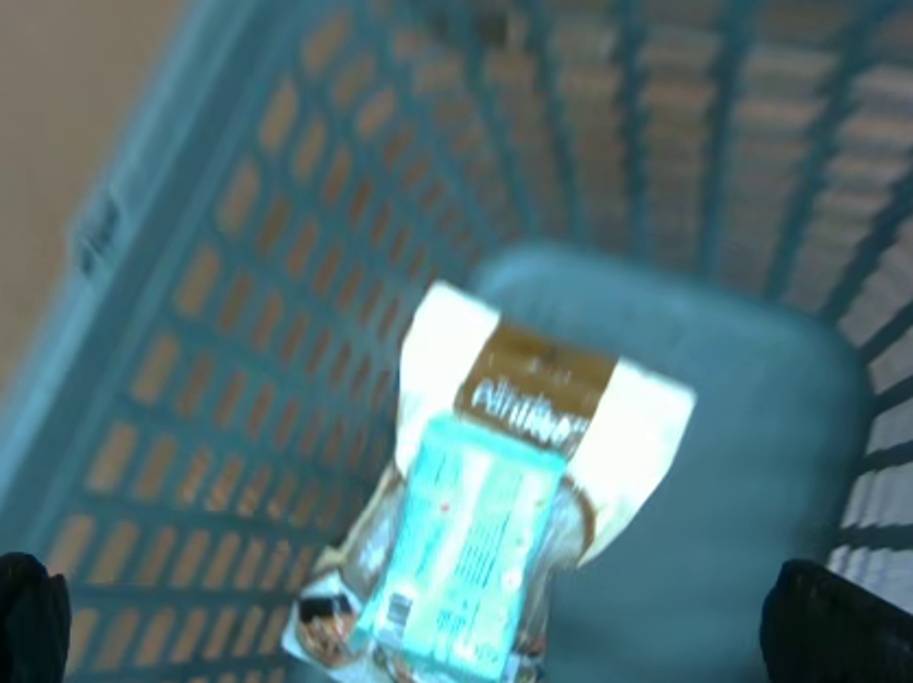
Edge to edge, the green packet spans 3 inches.
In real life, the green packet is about 5 inches long.
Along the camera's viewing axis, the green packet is 14 inches out.
